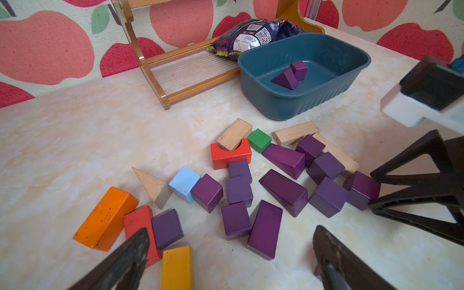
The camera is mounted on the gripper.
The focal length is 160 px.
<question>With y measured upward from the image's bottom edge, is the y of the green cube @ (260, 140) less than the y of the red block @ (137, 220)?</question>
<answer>no</answer>
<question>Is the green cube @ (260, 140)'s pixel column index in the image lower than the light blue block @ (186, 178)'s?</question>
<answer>no</answer>
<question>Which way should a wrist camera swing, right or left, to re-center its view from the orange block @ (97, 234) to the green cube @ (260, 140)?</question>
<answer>right</answer>
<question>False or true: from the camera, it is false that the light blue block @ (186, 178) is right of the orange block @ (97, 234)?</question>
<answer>false</answer>
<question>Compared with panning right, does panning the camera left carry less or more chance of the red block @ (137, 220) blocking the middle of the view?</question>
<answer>more</answer>
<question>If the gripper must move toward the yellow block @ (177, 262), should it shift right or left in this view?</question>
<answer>left</answer>
